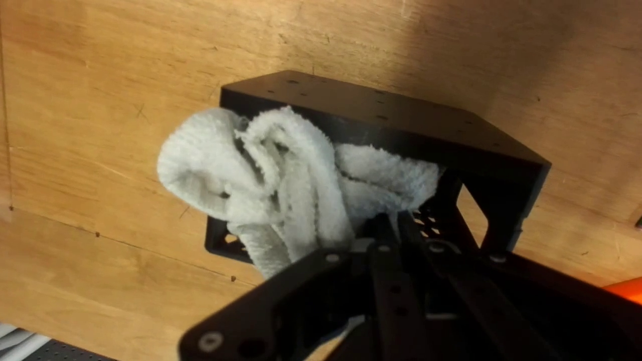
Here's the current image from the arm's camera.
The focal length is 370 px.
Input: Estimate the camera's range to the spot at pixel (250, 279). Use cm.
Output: 34.1 centimeters
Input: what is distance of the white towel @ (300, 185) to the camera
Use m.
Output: 0.139 meters
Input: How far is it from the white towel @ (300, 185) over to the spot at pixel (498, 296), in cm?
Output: 7.5 centimeters
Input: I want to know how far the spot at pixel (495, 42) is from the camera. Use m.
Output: 0.248 meters
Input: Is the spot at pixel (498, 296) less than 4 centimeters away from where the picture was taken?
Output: no
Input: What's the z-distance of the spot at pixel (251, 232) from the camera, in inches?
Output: 5.9 inches
